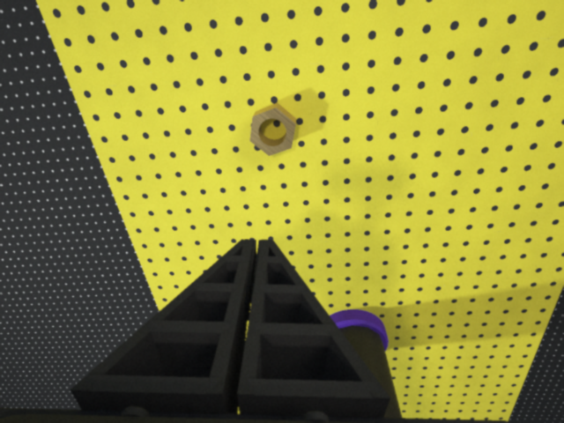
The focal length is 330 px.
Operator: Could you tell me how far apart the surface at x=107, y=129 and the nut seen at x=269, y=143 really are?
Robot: about 159 mm
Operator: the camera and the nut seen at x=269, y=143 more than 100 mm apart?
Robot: yes
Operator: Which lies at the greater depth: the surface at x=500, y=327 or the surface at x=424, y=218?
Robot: the surface at x=500, y=327
